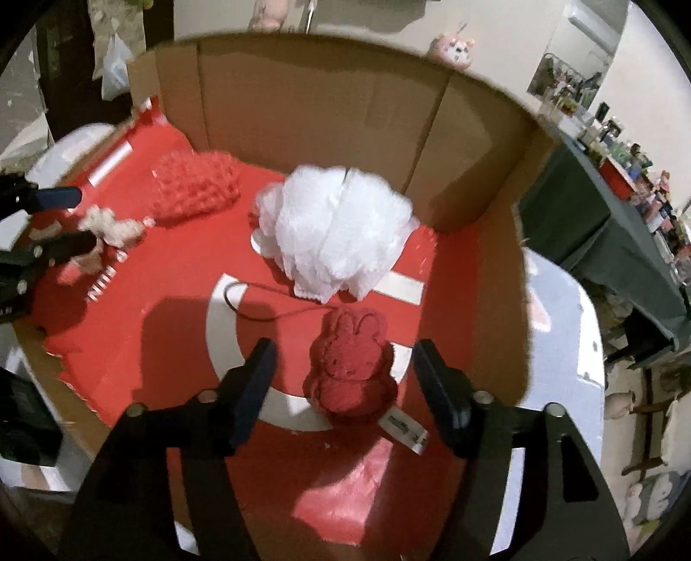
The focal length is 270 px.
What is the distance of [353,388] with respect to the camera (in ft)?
0.402

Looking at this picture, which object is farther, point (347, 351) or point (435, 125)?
point (435, 125)

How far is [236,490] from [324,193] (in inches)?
6.90

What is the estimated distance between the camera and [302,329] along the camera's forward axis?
0.540ft

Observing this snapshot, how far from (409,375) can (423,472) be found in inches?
2.54

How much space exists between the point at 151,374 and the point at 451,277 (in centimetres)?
22.3

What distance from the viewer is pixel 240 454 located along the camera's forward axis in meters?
0.116

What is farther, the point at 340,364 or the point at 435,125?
the point at 435,125

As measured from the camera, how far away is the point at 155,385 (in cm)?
12.5

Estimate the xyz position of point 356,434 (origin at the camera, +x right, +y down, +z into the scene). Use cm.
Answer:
(0.8, 9.1, 13.4)

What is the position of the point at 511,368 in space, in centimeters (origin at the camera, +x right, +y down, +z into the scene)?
(7.7, 4.2, 9.8)

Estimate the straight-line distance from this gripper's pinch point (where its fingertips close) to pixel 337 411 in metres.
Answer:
0.032

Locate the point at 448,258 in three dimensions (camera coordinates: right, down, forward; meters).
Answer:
(0.088, -0.015, 0.210)

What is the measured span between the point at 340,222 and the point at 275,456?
0.445 ft

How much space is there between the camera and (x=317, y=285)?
0.159m

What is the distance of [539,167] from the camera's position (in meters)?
0.125

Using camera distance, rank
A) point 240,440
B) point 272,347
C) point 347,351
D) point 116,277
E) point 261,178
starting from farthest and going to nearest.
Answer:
1. point 261,178
2. point 116,277
3. point 347,351
4. point 272,347
5. point 240,440

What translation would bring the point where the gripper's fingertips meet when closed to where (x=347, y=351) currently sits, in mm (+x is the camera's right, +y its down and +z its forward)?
(1, 2, 4)

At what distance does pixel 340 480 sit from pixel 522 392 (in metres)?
0.106

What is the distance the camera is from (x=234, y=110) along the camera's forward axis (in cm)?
19.4

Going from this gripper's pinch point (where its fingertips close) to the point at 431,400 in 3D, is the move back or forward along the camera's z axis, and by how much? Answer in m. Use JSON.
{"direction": "back", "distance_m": 0.042}

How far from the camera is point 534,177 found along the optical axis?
131 millimetres

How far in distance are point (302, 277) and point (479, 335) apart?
11.2cm

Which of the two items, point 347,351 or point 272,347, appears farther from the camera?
point 347,351

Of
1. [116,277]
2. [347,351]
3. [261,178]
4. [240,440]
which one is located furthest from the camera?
[261,178]

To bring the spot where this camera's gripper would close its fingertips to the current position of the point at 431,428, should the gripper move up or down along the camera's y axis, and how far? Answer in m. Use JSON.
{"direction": "down", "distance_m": 0.050}

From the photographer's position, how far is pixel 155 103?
188mm
